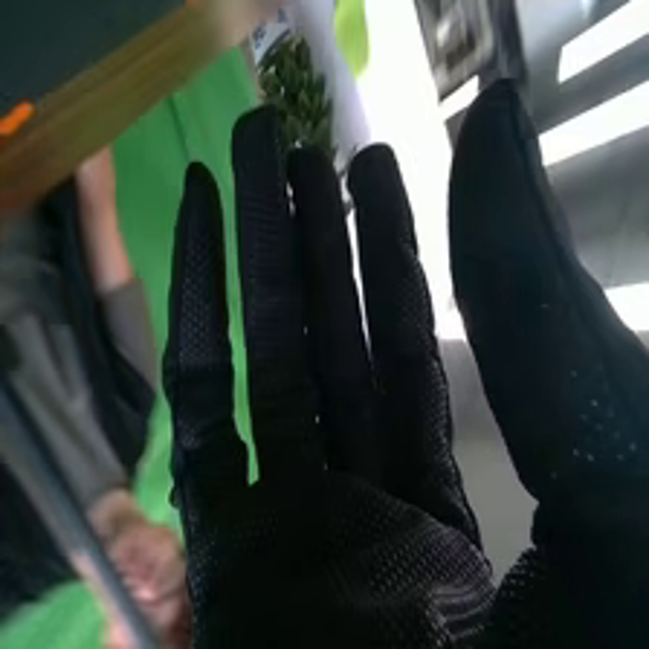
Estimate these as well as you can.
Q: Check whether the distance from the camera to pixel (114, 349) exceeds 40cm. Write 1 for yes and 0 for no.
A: 1
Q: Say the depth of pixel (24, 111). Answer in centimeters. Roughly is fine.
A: 24cm
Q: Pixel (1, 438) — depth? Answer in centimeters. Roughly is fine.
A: 60cm
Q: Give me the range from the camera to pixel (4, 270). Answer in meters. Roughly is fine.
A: 0.57m
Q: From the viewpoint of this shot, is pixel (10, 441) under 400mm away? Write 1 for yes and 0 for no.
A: 0
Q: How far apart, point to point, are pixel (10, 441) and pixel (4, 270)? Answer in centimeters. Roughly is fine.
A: 18cm
